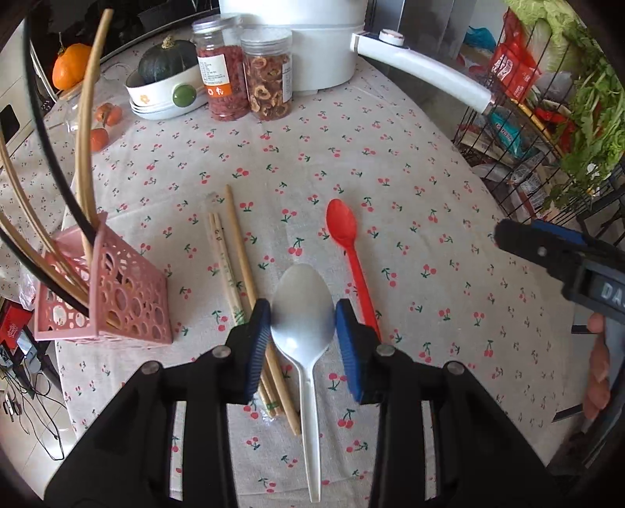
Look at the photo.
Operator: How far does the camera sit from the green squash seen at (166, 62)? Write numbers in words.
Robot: twenty-two centimetres
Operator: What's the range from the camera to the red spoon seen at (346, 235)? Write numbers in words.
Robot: twenty-one centimetres
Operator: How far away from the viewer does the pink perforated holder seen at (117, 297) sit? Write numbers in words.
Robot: eleven centimetres
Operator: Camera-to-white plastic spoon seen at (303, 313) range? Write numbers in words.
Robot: eleven centimetres
